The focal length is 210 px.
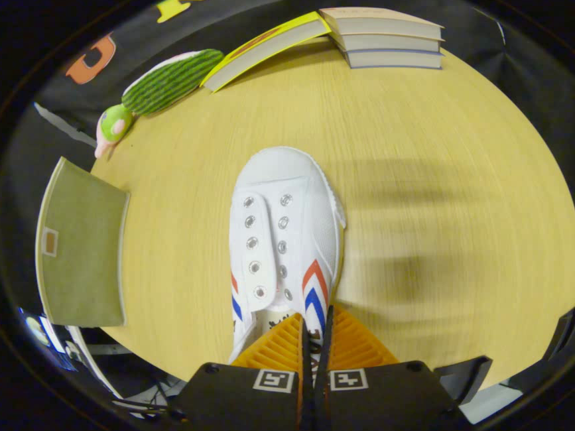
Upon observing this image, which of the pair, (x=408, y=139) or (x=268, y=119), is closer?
(x=408, y=139)

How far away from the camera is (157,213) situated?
10.83 inches

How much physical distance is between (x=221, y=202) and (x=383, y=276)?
0.188 metres

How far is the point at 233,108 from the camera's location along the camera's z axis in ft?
1.002

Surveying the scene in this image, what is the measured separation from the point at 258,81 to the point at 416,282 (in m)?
0.431

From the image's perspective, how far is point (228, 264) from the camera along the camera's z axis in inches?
8.14

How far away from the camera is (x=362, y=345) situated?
86mm

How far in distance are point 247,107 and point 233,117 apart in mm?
28

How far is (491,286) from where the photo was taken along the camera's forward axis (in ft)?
0.363

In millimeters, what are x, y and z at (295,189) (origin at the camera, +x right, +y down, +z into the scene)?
(6, -22, 158)

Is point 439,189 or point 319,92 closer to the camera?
point 439,189

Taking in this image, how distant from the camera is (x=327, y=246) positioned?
5.52 inches

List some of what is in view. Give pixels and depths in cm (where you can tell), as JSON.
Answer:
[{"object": "white shoe", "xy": [283, 237], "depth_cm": 14.9}, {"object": "olive storage box", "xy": [81, 250]}, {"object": "wooden table", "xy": [449, 150], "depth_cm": 16.3}]

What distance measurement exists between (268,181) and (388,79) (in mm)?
264

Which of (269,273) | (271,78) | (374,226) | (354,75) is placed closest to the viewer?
(269,273)

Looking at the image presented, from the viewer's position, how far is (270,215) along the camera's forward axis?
0.522 ft

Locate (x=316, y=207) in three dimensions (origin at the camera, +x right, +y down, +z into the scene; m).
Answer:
(0.020, -0.007, 0.149)

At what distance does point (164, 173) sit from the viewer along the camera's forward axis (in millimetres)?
305
